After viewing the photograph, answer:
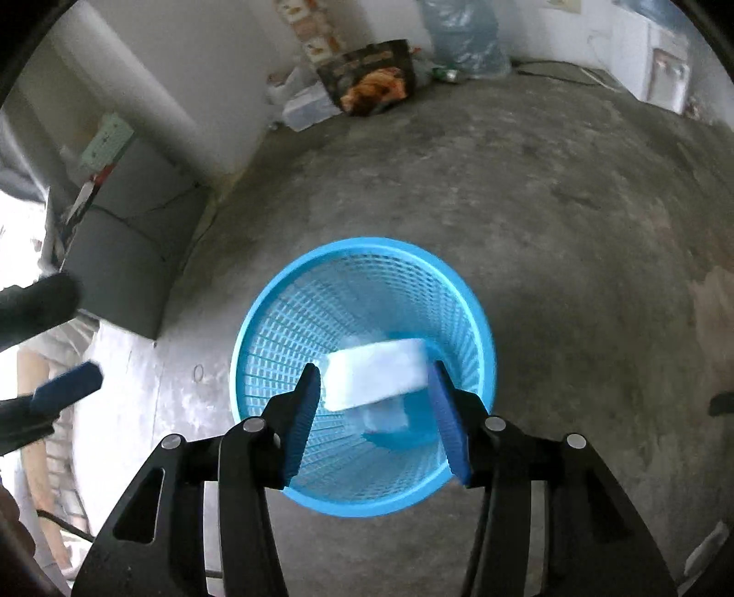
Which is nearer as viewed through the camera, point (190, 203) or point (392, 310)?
point (392, 310)

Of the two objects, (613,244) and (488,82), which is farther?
(488,82)

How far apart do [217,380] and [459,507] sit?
0.53 meters

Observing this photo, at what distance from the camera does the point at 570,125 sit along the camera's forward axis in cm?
48.6

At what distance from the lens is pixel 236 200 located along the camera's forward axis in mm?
796

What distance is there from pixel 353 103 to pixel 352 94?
29 millimetres

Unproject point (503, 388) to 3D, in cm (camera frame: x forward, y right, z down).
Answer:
(36.1, 18.5, 12.2)

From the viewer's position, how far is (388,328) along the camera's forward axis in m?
0.42

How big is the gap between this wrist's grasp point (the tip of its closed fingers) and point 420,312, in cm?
22.1

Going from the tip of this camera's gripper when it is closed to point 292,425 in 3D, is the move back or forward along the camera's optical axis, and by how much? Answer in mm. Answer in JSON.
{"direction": "back", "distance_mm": 47}

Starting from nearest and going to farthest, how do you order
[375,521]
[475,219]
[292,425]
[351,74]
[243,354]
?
1. [292,425]
2. [243,354]
3. [375,521]
4. [475,219]
5. [351,74]

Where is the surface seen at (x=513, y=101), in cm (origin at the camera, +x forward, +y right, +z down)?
(57.8, 39.8, -57.3)

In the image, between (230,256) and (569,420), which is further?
(230,256)

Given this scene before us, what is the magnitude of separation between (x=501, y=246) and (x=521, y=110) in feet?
1.55

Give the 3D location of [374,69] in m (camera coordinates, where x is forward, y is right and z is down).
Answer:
(0.593, 0.001, -0.655)

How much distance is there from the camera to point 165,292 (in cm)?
72.8

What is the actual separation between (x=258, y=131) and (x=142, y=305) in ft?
2.50

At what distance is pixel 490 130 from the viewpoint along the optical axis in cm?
55.4

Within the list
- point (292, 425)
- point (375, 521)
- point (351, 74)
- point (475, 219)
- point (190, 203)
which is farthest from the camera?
point (190, 203)

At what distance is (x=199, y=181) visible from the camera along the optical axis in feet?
2.66

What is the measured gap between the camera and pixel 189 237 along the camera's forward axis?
0.80m

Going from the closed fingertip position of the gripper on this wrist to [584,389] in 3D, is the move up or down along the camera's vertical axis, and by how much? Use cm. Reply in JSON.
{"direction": "down", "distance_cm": 9.0}

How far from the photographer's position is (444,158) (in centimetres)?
56.0

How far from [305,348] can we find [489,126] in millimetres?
657

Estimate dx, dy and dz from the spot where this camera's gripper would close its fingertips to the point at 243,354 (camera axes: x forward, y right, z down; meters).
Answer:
(0.147, -0.141, 0.019)

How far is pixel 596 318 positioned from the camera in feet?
1.12

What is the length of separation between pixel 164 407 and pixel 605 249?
3.512 ft
